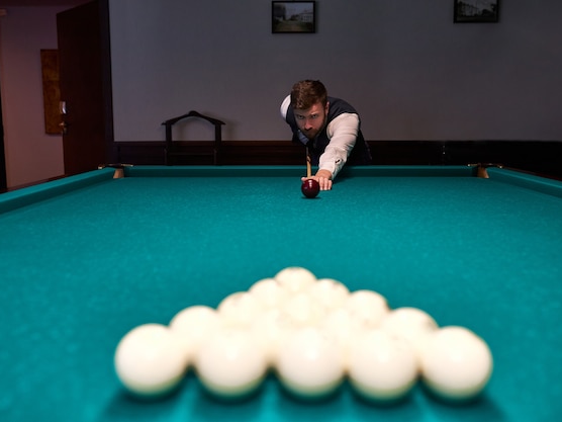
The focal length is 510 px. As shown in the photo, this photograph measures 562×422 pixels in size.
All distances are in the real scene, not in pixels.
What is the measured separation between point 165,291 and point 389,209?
3.42ft

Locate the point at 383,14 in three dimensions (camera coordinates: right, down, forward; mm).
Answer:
(908, -1736, 4490)

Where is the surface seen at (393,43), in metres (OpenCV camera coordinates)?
(1.00, -1.49, 4.51)

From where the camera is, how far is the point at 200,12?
177 inches

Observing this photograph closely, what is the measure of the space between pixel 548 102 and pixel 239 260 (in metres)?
4.45

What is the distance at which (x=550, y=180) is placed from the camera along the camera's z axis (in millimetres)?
2136

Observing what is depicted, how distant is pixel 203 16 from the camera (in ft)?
14.7

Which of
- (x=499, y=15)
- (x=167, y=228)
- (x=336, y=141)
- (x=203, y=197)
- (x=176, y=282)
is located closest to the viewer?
(x=176, y=282)

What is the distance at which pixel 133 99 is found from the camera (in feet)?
15.2

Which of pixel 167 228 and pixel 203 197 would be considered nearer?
pixel 167 228

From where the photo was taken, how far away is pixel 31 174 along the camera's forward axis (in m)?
6.93

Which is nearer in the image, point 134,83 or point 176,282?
point 176,282

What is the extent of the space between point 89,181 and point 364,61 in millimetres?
3011

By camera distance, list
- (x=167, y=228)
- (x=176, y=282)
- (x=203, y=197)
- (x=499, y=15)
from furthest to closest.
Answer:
(x=499, y=15), (x=203, y=197), (x=167, y=228), (x=176, y=282)

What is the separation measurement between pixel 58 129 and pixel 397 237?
649 centimetres

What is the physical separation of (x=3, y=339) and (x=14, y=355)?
0.07m

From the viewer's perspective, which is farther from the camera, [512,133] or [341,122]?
[512,133]

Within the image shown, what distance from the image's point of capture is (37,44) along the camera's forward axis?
668 cm

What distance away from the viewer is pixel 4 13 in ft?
21.6

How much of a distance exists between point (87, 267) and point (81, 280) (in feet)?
0.31

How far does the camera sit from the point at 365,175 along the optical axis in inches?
106

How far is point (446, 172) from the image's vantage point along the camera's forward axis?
2.73m

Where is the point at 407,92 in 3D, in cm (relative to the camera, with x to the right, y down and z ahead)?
(114, -107, 458)
